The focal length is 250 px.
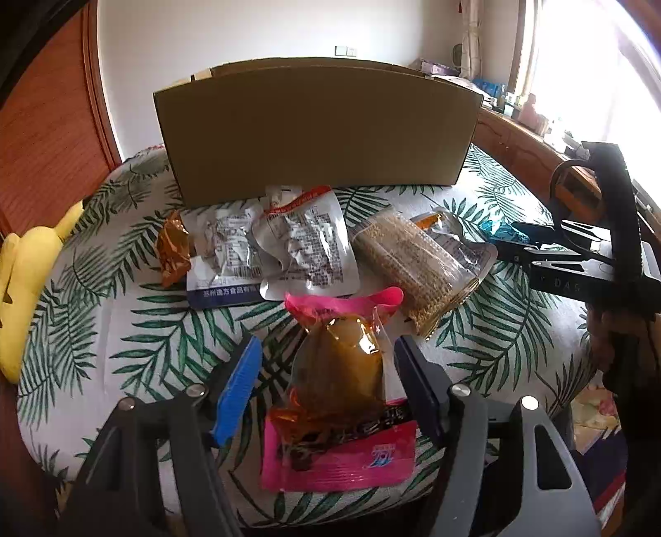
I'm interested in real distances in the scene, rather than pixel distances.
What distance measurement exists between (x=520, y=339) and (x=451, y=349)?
0.064 m

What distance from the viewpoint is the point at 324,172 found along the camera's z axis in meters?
0.223

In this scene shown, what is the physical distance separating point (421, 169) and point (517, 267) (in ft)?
0.460

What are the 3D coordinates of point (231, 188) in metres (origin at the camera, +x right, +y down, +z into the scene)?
(-0.089, -0.078, 0.210)

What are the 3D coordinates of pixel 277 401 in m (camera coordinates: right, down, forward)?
(-0.027, 0.065, 0.117)

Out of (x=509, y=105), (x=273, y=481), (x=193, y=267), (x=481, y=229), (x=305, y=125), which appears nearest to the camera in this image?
(x=273, y=481)

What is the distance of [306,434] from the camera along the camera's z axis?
0.304 ft

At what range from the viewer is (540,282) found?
127mm

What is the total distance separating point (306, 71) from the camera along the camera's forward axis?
0.142m

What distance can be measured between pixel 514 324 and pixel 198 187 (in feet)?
0.941

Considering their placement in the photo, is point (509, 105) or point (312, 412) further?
point (509, 105)

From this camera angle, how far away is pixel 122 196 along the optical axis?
23.9 centimetres

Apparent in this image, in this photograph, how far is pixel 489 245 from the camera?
170 millimetres

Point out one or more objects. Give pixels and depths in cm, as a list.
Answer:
- pink packet [337,469]: 8.5 cm
- plain brown box [317,133]: 18.8 cm

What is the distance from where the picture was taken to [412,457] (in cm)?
9.0

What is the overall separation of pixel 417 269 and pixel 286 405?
108mm

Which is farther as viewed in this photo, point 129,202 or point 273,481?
point 129,202

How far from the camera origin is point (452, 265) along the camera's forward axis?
0.496 feet
